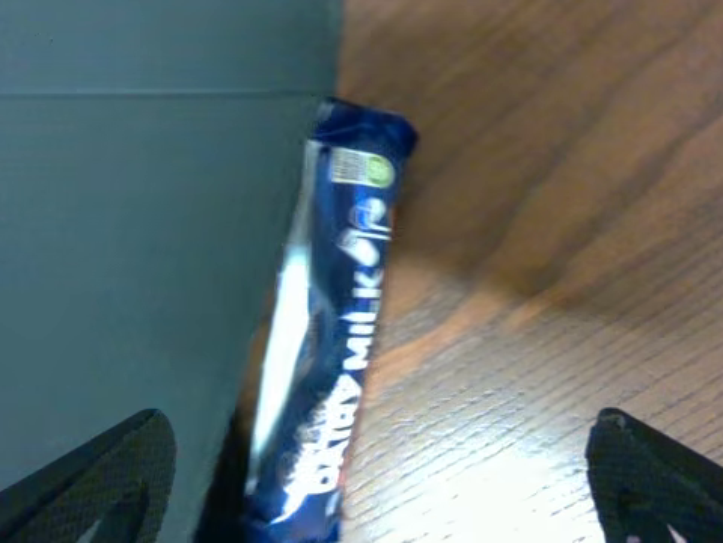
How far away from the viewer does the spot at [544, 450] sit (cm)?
That's 15 cm.
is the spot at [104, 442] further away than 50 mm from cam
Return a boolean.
True
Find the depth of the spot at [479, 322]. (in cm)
Its depth is about 16 cm.
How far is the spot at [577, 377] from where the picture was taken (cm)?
15 cm.
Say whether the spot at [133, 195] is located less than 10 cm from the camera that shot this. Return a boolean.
False
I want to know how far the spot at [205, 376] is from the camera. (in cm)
Roughly 19 cm.
